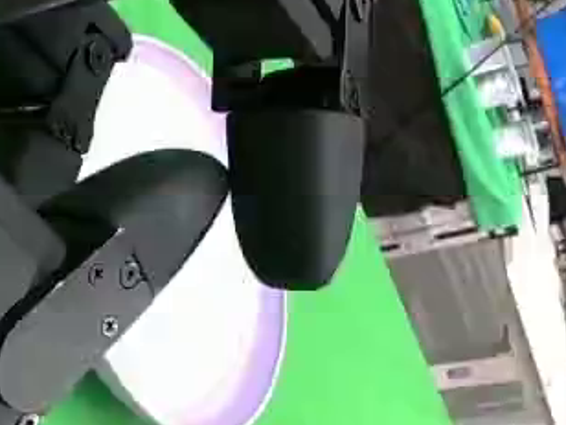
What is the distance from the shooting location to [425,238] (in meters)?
1.207

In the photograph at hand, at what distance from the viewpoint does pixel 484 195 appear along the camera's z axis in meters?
1.142

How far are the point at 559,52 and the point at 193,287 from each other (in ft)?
3.069

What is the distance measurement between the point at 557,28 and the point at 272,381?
3.102 feet

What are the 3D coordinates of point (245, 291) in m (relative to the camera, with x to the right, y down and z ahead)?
(-0.022, 0.045, 0.427)

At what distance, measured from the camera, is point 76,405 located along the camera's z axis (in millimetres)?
299

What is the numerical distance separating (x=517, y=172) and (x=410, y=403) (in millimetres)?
640

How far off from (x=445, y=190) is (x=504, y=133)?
0.422 ft

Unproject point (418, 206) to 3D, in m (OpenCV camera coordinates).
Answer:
(0.217, -0.011, 1.178)

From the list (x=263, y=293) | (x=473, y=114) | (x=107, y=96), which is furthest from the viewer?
(x=473, y=114)

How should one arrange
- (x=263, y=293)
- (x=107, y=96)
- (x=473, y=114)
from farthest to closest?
1. (x=473, y=114)
2. (x=263, y=293)
3. (x=107, y=96)

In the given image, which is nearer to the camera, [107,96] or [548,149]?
[107,96]

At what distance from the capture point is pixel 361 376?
601mm

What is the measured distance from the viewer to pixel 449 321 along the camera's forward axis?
1.437 meters

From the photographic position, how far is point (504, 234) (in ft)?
3.920

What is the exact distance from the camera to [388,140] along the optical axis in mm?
1127

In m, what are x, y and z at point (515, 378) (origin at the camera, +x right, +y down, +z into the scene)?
(0.446, 0.316, 1.436)

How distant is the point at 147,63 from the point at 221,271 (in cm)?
12.5

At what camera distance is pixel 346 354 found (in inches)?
22.98

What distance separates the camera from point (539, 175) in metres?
1.381

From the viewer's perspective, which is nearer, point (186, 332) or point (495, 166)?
point (186, 332)

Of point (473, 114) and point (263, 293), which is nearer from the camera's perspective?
point (263, 293)

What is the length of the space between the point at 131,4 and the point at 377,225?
854 millimetres
